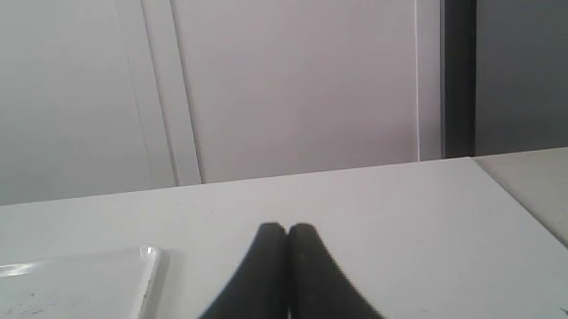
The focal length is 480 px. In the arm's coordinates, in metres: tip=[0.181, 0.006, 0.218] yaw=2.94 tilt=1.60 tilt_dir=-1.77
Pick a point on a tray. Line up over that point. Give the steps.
Tray: at (54, 311)
Spot straight below the gripper: below the image
Gap right in the image ≈ -0.234 m
Gap up in the image ≈ 0.284 m
Image right, in the arm's axes = (cos(yaw), sin(yaw)) = (cos(2.94), sin(2.94)) = (-0.980, 0.200)
Image up, in the arm's axes = (-sin(yaw), cos(yaw)) = (-0.200, -0.980)
Move = gap right · image right + gap up · image up = -0.234 · (-0.980, 0.200) + 0.284 · (-0.200, -0.980) = (0.173, -0.325) m
Target = tip + move = (0.181, 0.006) + (0.173, -0.325) = (0.354, -0.319) m
Distance to move = √(0.173² + (-0.325)²) = 0.368 m
Lined up to begin with (within 0.02 m)? 0.368 ≥ 0.02, so no
